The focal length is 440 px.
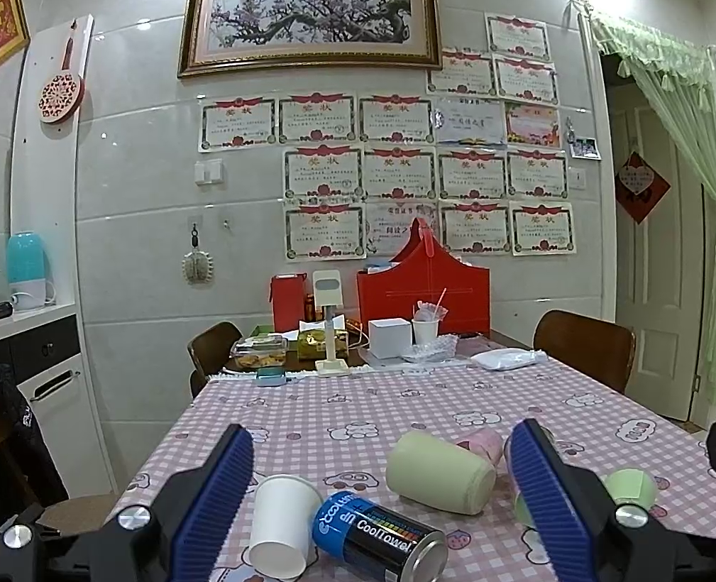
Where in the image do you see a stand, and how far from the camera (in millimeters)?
[331,331], 1006 millimeters

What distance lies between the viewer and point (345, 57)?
55.68 inches

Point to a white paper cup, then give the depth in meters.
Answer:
[281,526], 0.340 meters

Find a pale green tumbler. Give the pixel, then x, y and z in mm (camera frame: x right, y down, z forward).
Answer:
(441, 483), at (84, 196, 411)

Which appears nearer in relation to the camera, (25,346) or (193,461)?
(193,461)

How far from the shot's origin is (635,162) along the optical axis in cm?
208.5

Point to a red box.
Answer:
(423,295)

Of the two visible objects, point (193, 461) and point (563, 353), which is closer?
point (193, 461)

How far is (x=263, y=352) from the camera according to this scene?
109.3 cm

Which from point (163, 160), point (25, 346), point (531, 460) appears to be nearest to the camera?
point (531, 460)

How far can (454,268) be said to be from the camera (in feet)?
4.315

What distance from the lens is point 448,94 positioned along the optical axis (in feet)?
4.828

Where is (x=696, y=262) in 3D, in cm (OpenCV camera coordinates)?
(180.0, -17.8, 182.6)

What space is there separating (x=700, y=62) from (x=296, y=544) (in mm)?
2595

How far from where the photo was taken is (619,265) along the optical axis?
2.266m

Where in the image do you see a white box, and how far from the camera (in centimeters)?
[389,338], 111.4 centimeters

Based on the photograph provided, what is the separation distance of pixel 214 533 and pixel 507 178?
161.8 centimetres

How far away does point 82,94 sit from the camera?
51.37 inches

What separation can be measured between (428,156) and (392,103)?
0.231m

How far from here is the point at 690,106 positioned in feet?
5.007

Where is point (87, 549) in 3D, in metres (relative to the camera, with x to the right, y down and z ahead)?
(-0.056, 0.051, 0.064)

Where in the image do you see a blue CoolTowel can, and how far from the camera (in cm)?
(380, 544), 30.7 cm

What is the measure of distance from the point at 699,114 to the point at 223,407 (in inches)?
92.16
